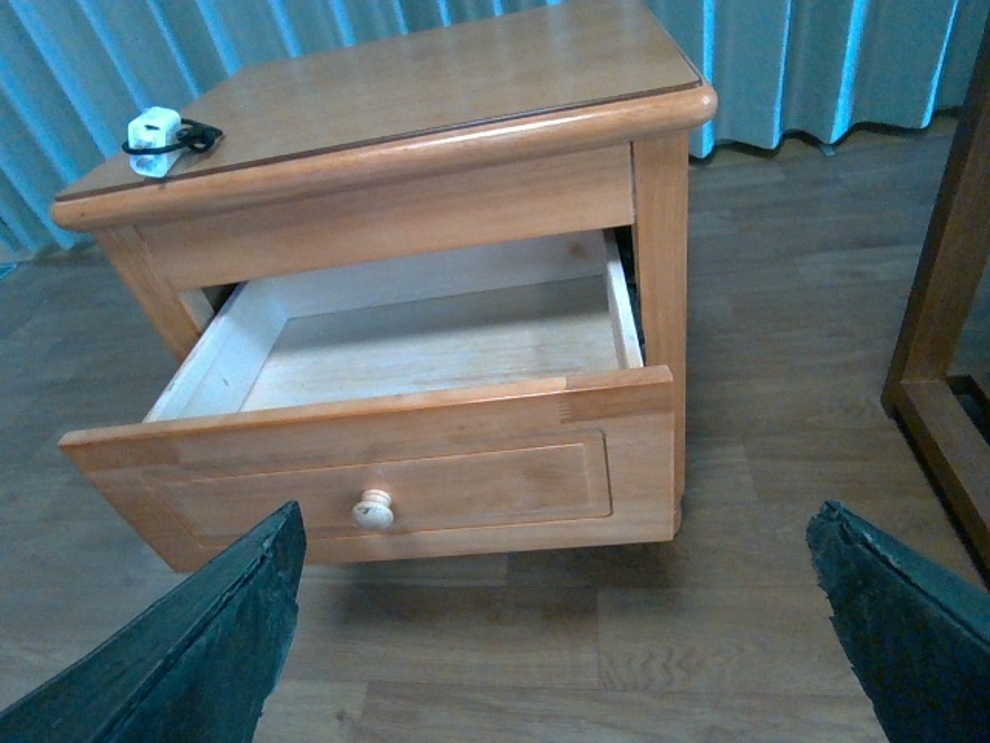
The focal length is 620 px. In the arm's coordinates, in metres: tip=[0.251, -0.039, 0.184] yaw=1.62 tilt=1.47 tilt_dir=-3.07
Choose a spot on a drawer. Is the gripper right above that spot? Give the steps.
Drawer: at (387, 465)
Where the gripper would land: below the picture
Gap right in the picture ≈ -0.109 m
Gap up in the picture ≈ 0.202 m
Picture right, in the arm's axes = (cos(yaw), sin(yaw)) = (cos(1.62), sin(1.62)) = (-0.049, 0.999)
Picture up, in the arm's axes = (-sin(yaw), cos(yaw)) = (-0.999, -0.049)
Move = gap right × picture right + gap up × picture up = -0.109 × (-0.049, 0.999) + 0.202 × (-0.999, -0.049) = (-0.196, -0.119) m
Target = tip + move = (0.251, -0.039) + (-0.196, -0.119) = (0.055, -0.158) m
Distance to move = √((-0.196)² + (-0.119)²) = 0.229 m
Lined up (within 0.02 m)? 0.229 ≥ 0.02, so no
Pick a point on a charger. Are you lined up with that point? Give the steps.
Charger: at (158, 133)
Where the gripper would land: below the picture
Gap right in the picture ≈ -0.243 m
Gap up in the picture ≈ 0.368 m
Picture right, in the arm's axes = (cos(yaw), sin(yaw)) = (cos(1.62), sin(1.62)) = (-0.049, 0.999)
Picture up, in the arm's axes = (-sin(yaw), cos(yaw)) = (-0.999, -0.049)
Move = gap right × picture right + gap up × picture up = -0.243 × (-0.049, 0.999) + 0.368 × (-0.999, -0.049) = (-0.356, -0.261) m
Target = tip + move = (0.251, -0.039) + (-0.356, -0.261) = (-0.105, -0.300) m
Distance to move = √((-0.356)² + (-0.261)²) = 0.441 m
Lined up (within 0.02 m)? 0.441 ≥ 0.02, so no
